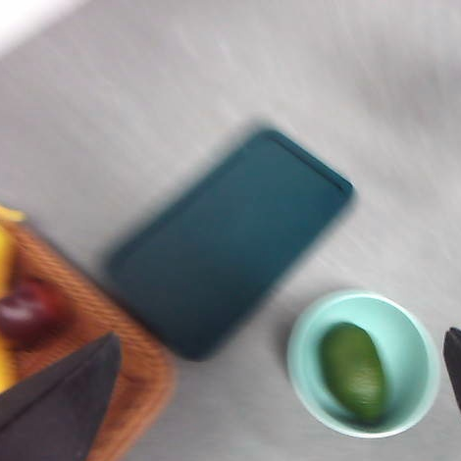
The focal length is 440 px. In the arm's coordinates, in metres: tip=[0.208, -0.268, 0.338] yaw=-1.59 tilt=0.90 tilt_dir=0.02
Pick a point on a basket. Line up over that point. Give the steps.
Basket: pixel (144, 384)
Spot straight below the gripper: (306, 453)
Error right in the picture ≈ -0.146 m
Error up in the picture ≈ 0.057 m
Picture right, in the arm's axes = (cos(yaw), sin(yaw)) = (cos(-1.59), sin(-1.59)) = (-0.019, -1.000)
Picture up, in the arm's axes = (-sin(yaw), cos(yaw)) = (1.000, -0.019)
Move = error right × picture right + error up × picture up = -0.146 × (-0.019, -1.000) + 0.057 × (1.000, -0.019) = (0.060, 0.145) m
Target = tip + move = (0.208, -0.268) + (0.060, 0.145) = (0.268, -0.123) m
Length of the move = √(0.060² + 0.145²) = 0.157 m
Already lined up (within 0.02 m)? 0.157 ≥ 0.02, so no
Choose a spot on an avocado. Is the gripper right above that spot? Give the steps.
Avocado: pixel (353, 375)
Spot straight below the gripper: (306, 453)
Error right in the picture ≈ 0.044 m
Error up in the picture ≈ 0.057 m
Picture right, in the arm's axes = (cos(yaw), sin(yaw)) = (cos(-1.59), sin(-1.59)) = (-0.019, -1.000)
Picture up, in the arm's axes = (-sin(yaw), cos(yaw)) = (1.000, -0.019)
Move = error right × picture right + error up × picture up = 0.044 × (-0.019, -1.000) + 0.057 × (1.000, -0.019) = (0.056, -0.045) m
Target = tip + move = (0.208, -0.268) + (0.056, -0.045) = (0.264, -0.313) m
Length of the move = √(0.056² + (-0.045)²) = 0.072 m
Lined up (within 0.02 m)? 0.072 ≥ 0.02, so no
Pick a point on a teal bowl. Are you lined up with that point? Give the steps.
Teal bowl: pixel (406, 347)
Spot straight below the gripper: (306, 453)
Error right in the picture ≈ 0.094 m
Error up in the picture ≈ 0.081 m
Picture right, in the arm's axes = (cos(yaw), sin(yaw)) = (cos(-1.59), sin(-1.59)) = (-0.019, -1.000)
Picture up, in the arm's axes = (-sin(yaw), cos(yaw)) = (1.000, -0.019)
Move = error right × picture right + error up × picture up = 0.094 × (-0.019, -1.000) + 0.081 × (1.000, -0.019) = (0.079, -0.096) m
Target = tip + move = (0.208, -0.268) + (0.079, -0.096) = (0.287, -0.364) m
Length of the move = √(0.079² + (-0.096)²) = 0.124 m
Lined up (within 0.02 m)? 0.124 ≥ 0.02, so no
